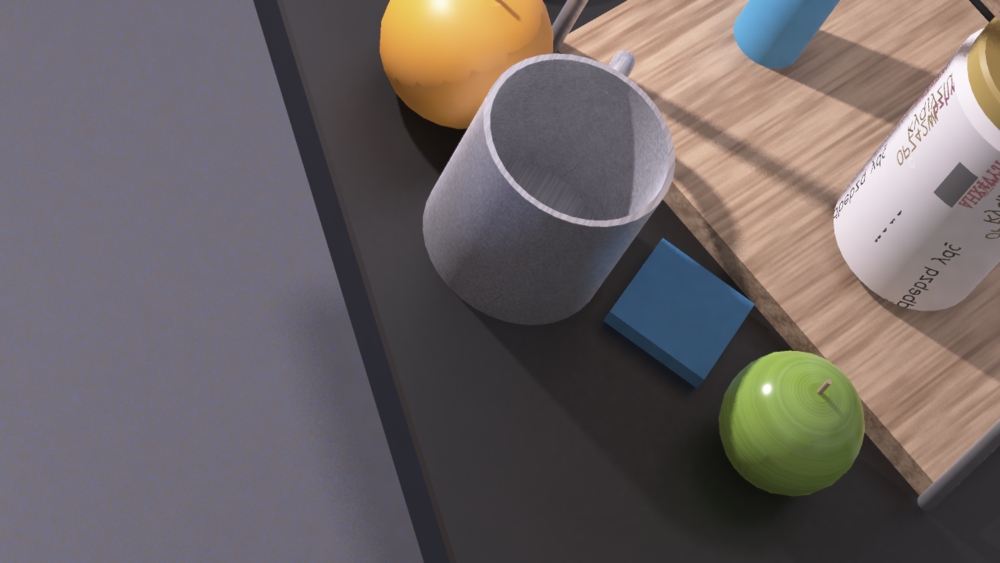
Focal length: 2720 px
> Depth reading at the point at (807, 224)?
4.2 feet
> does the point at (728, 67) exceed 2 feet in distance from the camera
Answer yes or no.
Yes
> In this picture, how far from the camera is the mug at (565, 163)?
4.1 feet
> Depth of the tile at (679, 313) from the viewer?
4.1 feet
